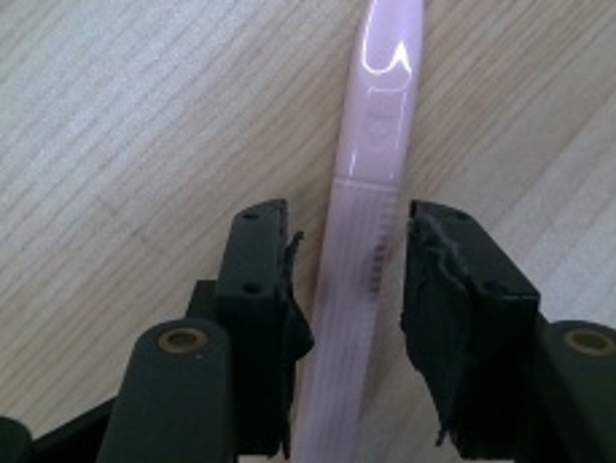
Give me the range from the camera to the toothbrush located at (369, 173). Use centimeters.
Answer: The toothbrush located at (369, 173) sits about 11.1cm away.
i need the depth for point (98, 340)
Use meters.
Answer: Depth: 0.120m.
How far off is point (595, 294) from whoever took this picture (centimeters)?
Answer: Roughly 12.2cm from the viewpoint.
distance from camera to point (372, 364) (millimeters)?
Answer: 123mm from the camera.
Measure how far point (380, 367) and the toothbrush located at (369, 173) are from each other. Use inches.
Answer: That's roughly 1.6in.
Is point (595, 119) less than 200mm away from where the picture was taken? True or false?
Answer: true
